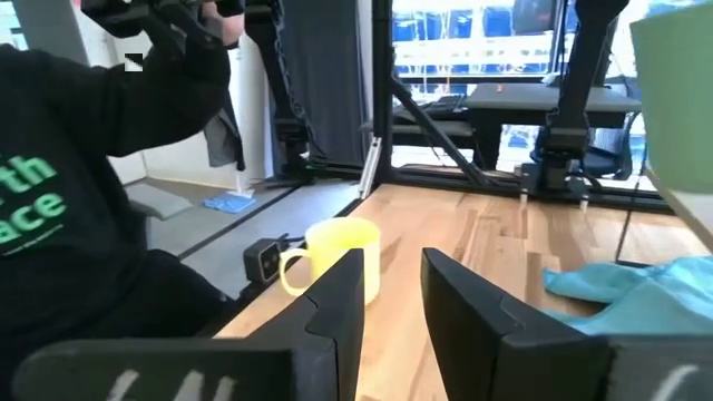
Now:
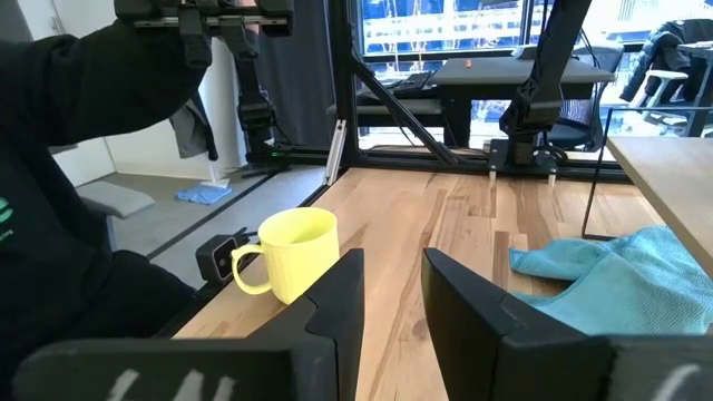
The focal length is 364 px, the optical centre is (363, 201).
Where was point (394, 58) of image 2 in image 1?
[422, 80]
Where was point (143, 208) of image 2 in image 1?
[181, 211]
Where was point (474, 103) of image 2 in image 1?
[504, 127]
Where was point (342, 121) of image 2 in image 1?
[378, 139]
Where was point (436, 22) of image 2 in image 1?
[463, 47]
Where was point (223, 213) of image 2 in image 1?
[247, 222]
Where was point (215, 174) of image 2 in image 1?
[241, 184]
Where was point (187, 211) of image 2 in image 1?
[214, 218]
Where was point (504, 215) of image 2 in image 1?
[536, 237]
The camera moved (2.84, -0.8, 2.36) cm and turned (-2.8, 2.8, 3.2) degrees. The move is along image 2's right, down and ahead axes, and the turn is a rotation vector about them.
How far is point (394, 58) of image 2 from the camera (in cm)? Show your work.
Match in image 1: (422, 80)
Lens distortion: small
Corrected for the turn = (422, 80) rotated by (2.8, -2.8, -3.2) degrees = (397, 58)
Disparity in x = 397 - 394 = 3 px, too small to triangulate
Depth ≈ 340.5 cm
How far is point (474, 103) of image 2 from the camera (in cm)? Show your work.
Match in image 1: (504, 127)
Lens distortion: small
Corrected for the turn = (504, 127) rotated by (2.8, -2.8, -3.2) degrees = (481, 102)
Disparity in x = 481 - 474 = 7 px, too small to triangulate
Depth ≈ 105.3 cm
